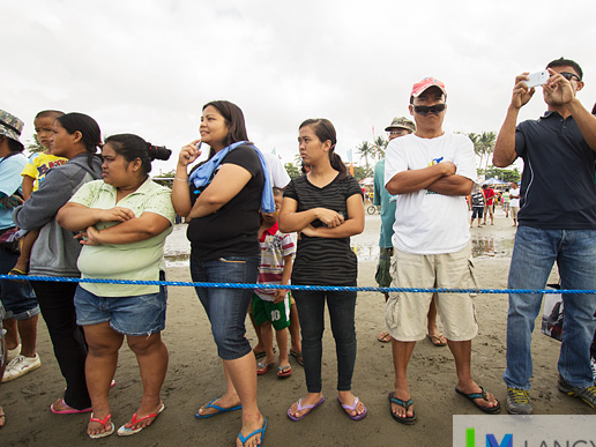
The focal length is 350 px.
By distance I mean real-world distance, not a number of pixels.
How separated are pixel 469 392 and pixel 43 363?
3927mm

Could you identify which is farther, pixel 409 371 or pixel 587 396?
pixel 409 371

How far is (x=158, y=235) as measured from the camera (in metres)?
2.46

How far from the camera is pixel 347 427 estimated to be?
2379 mm

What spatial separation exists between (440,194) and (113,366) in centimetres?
261

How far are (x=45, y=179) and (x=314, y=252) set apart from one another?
1.89m

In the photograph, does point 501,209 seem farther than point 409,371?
Yes

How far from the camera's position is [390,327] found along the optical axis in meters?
2.53

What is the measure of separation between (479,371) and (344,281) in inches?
64.0

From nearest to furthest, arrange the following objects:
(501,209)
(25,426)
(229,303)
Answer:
(229,303) → (25,426) → (501,209)

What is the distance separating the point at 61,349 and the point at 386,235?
9.37 feet

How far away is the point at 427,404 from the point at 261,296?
1.57 m

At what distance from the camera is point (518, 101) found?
86.6 inches

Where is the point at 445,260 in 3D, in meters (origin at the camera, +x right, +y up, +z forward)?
(1.05, -0.26, 2.38)

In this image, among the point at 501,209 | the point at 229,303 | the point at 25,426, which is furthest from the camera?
the point at 501,209

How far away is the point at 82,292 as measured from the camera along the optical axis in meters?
2.49

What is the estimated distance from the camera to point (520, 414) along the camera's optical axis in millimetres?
2312

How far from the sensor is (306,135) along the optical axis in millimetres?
2506

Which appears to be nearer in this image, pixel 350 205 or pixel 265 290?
pixel 350 205

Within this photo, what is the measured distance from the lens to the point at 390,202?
355 centimetres

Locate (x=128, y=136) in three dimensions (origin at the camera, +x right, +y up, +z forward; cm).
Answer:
(-112, 59, 248)

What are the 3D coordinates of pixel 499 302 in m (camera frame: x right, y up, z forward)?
(2.76, -1.07, 4.51)

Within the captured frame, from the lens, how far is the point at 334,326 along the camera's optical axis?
2.52m
